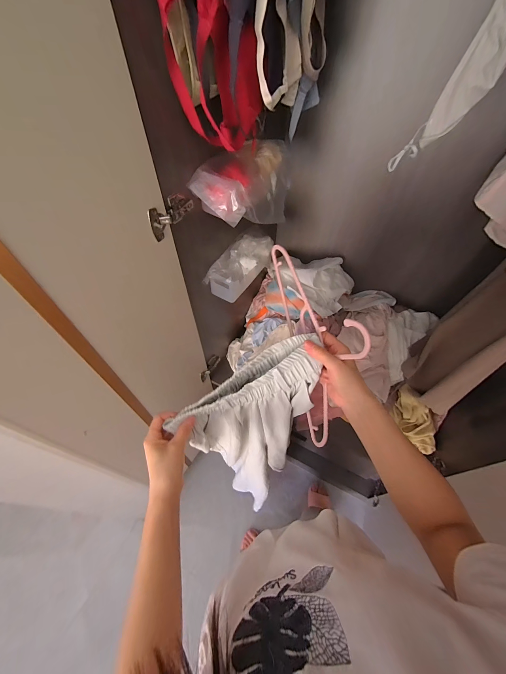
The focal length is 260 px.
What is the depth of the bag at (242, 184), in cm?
60.4
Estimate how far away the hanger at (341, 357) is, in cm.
43.0
